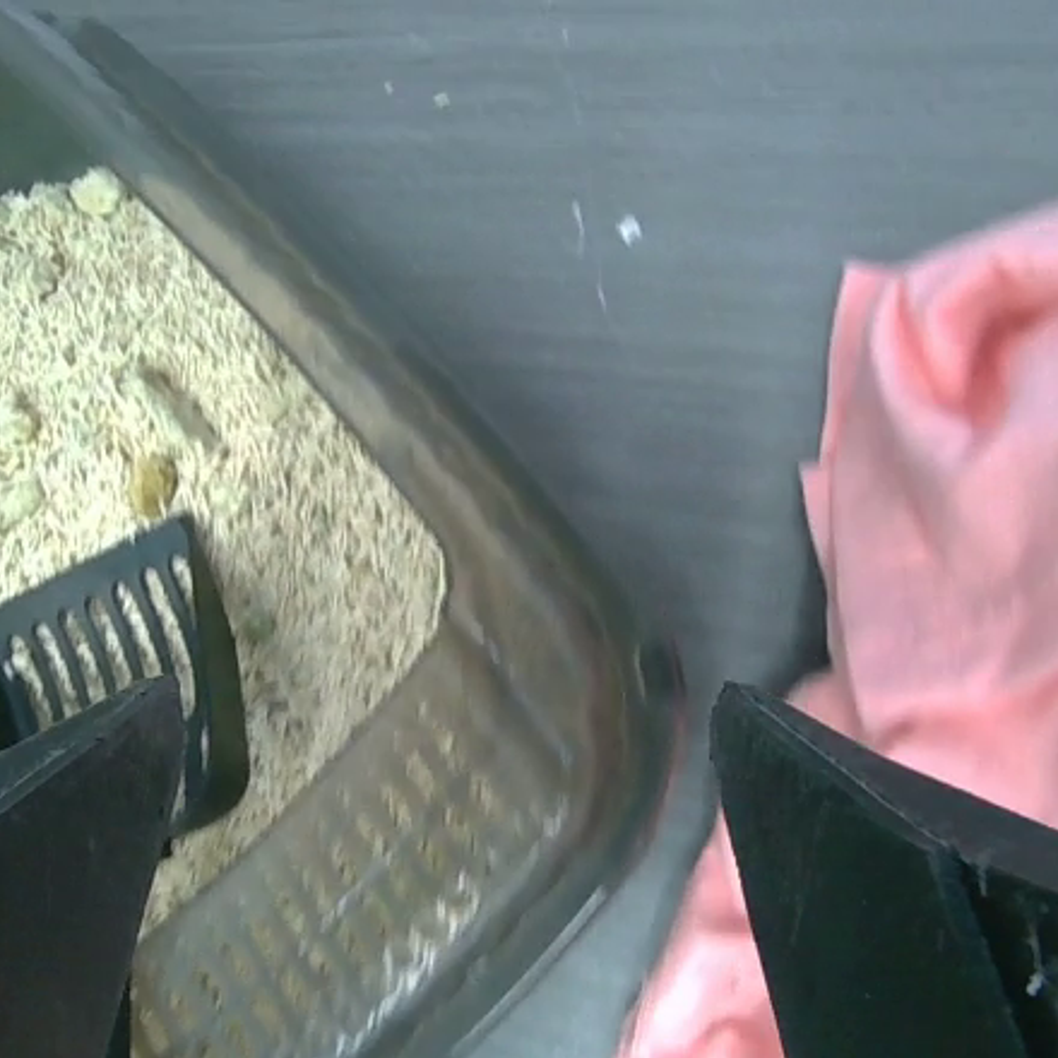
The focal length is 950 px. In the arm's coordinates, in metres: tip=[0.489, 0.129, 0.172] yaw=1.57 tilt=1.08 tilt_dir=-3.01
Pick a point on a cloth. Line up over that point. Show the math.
Cloth: pixel (1025, 479)
Where the gripper would land: (527, 722)
Error right in the picture ≈ 0.114 m
Error up in the picture ≈ 0.054 m
Picture right, in the arm's axes = (cos(yaw), sin(yaw)) = (cos(1.57), sin(1.57)) = (0.001, 1.000)
Picture up, in the arm's axes = (-sin(yaw), cos(yaw)) = (-1.000, 0.001)
Move = error right * picture right + error up * picture up = 0.114 * (0.001, 1.000) + 0.054 * (-1.000, 0.001) = (-0.054, 0.114) m
Target = tip + move = (0.489, 0.129) + (-0.054, 0.114) = (0.435, 0.243) m
Length of the move = sqrt((-0.054)^2 + 0.114^2) = 0.126 m
Lined up already (within 0.02 m)? 0.126 >= 0.02, so no
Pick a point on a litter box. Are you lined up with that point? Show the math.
Litter box: pixel (361, 943)
Where the gripper would land: (527, 722)
Error right in the picture ≈ -0.043 m
Error up in the picture ≈ -0.051 m
Picture right, in the arm's axes = (cos(yaw), sin(yaw)) = (cos(1.57), sin(1.57)) = (0.001, 1.000)
Picture up, in the arm's axes = (-sin(yaw), cos(yaw)) = (-1.000, 0.001)
Move = error right * picture right + error up * picture up = -0.043 * (0.001, 1.000) + (-0.051) * (-1.000, 0.001) = (0.051, -0.043) m
Target = tip + move = (0.489, 0.129) + (0.051, -0.043) = (0.540, 0.086) m
Length of the move = sqrt(0.051^2 + (-0.043)^2) = 0.067 m
Lined up (within 0.02 m)? 0.067 >= 0.02, so no
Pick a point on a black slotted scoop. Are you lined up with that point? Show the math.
Black slotted scoop: pixel (111, 623)
Where the gripper would land: (527, 722)
Error right in the picture ≈ -0.152 m
Error up in the picture ≈ 0.038 m
Picture right, in the arm's axes = (cos(yaw), sin(yaw)) = (cos(1.57), sin(1.57)) = (0.001, 1.000)
Picture up, in the arm's axes = (-sin(yaw), cos(yaw)) = (-1.000, 0.001)
Move = error right * picture right + error up * picture up = -0.152 * (0.001, 1.000) + 0.038 * (-1.000, 0.001) = (-0.038, -0.152) m
Target = tip + move = (0.489, 0.129) + (-0.038, -0.152) = (0.451, -0.023) m
Length of the move = sqrt((-0.038)^2 + (-0.152)^2) = 0.157 m
Lined up (within 0.02 m)? 0.157 >= 0.02, so no
